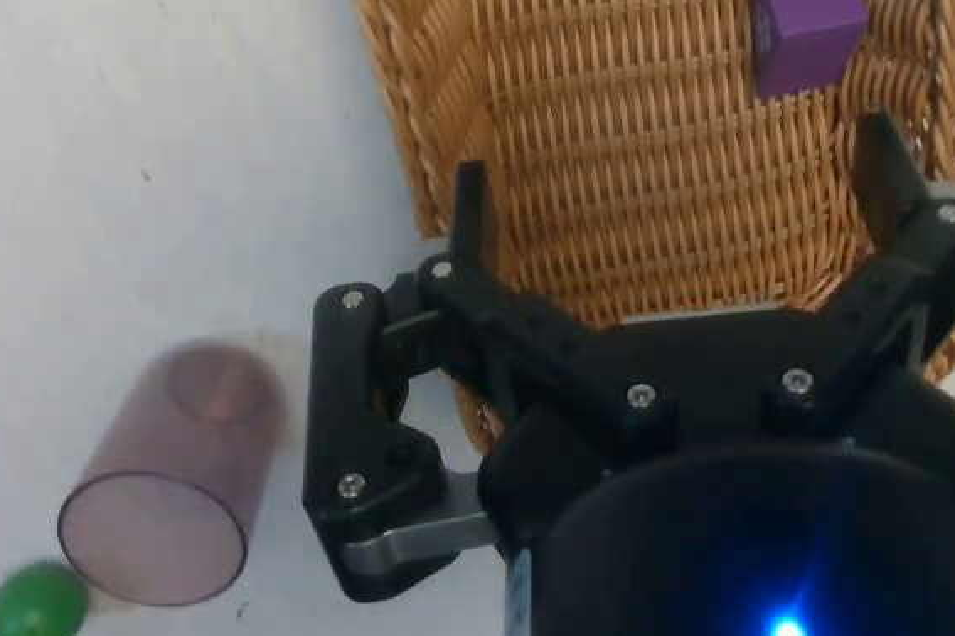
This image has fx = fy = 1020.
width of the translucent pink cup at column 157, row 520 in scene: 6.7 cm
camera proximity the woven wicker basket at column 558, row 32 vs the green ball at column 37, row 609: The woven wicker basket
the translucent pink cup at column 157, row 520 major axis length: 11.3 cm
